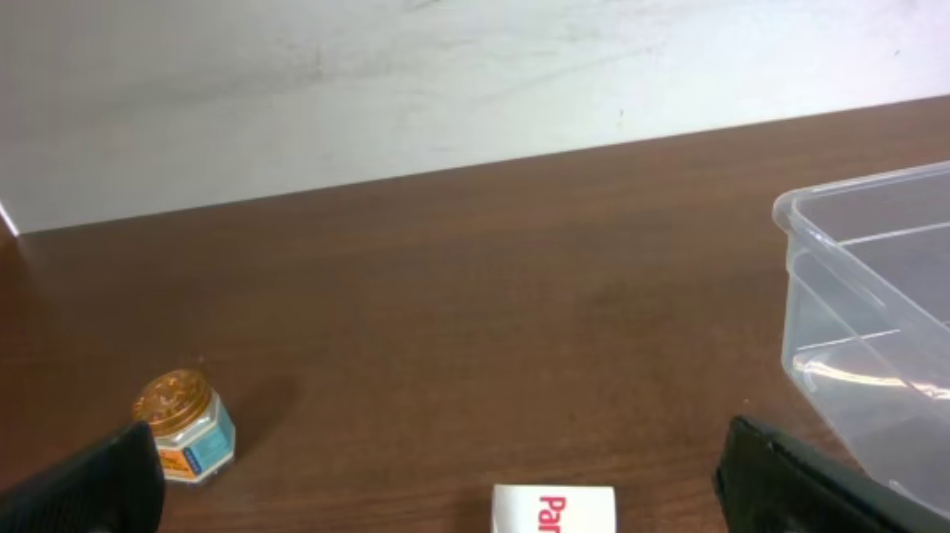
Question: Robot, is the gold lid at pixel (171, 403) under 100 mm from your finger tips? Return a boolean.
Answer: false

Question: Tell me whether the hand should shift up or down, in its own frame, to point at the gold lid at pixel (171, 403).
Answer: down

